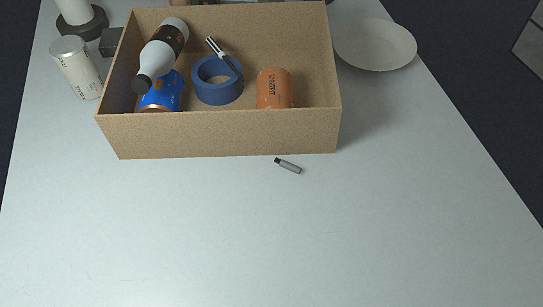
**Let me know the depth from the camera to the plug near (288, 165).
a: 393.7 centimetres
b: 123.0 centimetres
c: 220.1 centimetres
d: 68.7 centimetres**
d

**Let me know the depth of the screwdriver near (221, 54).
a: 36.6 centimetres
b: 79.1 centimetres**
b

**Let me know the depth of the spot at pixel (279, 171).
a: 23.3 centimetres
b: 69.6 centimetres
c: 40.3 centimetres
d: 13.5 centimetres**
b

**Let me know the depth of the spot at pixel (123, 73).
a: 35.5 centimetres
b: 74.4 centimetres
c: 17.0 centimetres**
b

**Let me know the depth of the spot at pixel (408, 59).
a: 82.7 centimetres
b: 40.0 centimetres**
a

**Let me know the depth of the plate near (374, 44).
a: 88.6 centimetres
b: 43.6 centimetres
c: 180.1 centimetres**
a

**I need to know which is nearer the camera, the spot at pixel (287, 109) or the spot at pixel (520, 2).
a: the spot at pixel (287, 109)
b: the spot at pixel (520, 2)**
a

